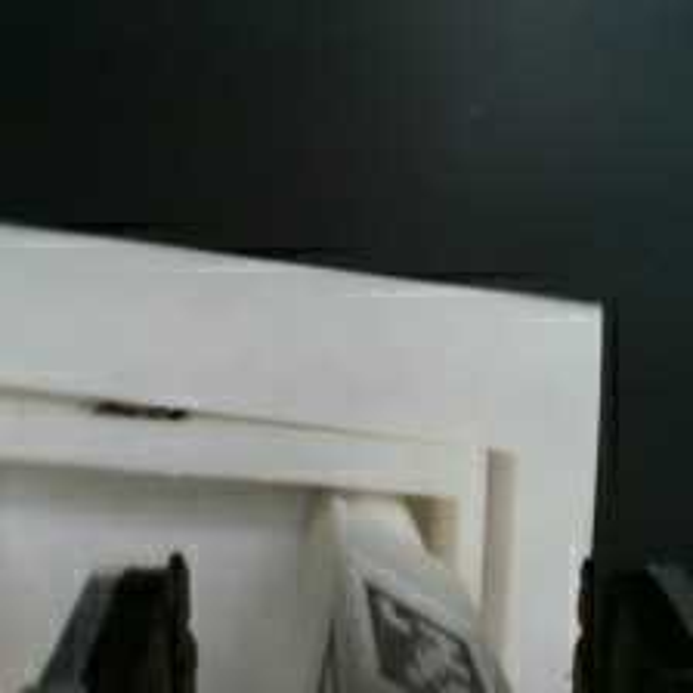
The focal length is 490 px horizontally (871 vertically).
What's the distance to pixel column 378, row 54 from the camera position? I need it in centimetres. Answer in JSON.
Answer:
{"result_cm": 13.4}
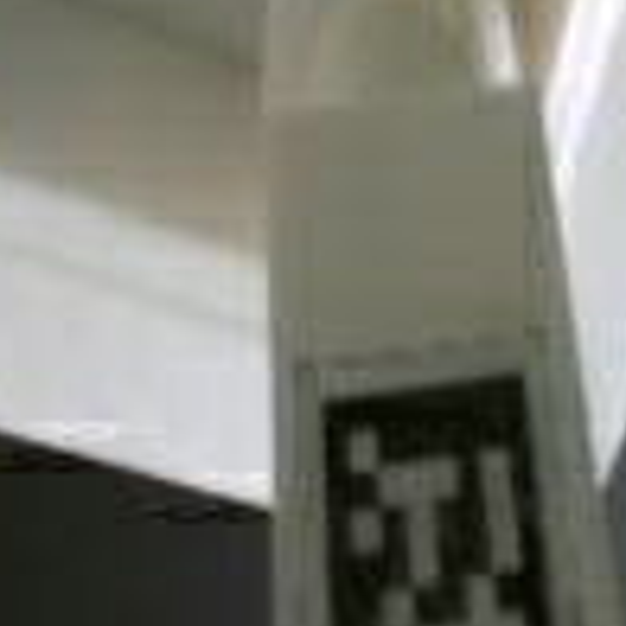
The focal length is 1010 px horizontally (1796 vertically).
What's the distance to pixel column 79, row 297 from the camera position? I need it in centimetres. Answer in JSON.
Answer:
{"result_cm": 13.9}
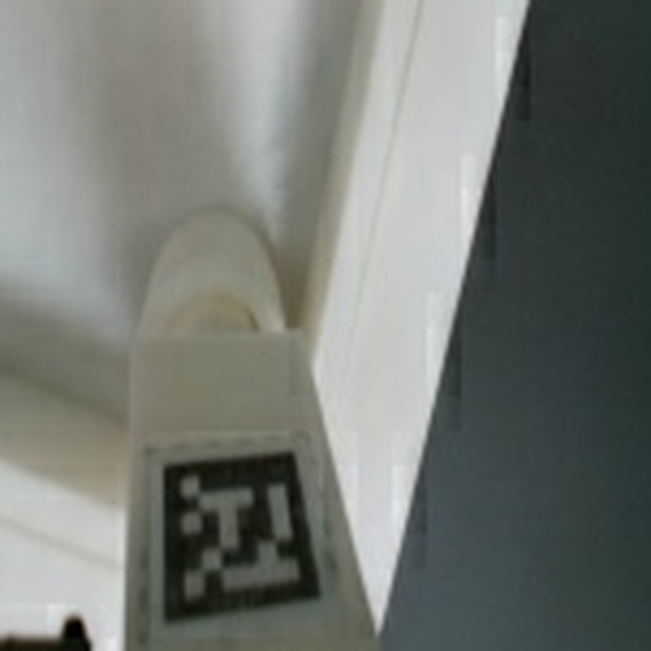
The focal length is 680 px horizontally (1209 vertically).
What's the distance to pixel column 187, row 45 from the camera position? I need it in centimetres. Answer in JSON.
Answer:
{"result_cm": 14.9}
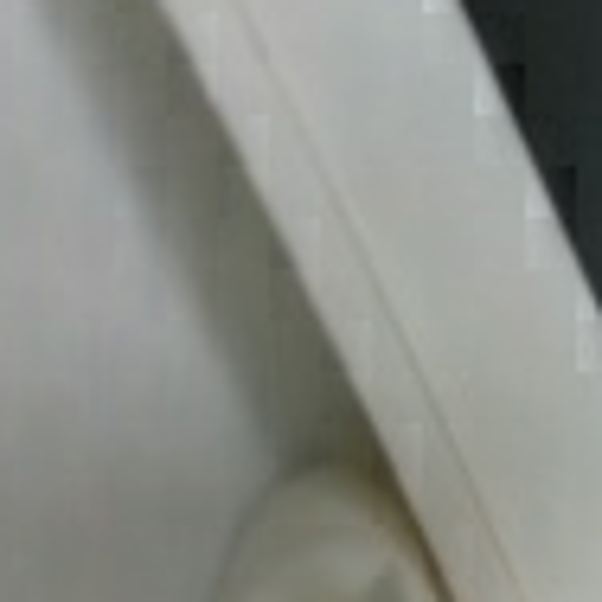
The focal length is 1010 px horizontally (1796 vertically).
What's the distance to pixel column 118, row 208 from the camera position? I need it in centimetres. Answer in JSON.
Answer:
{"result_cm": 14.1}
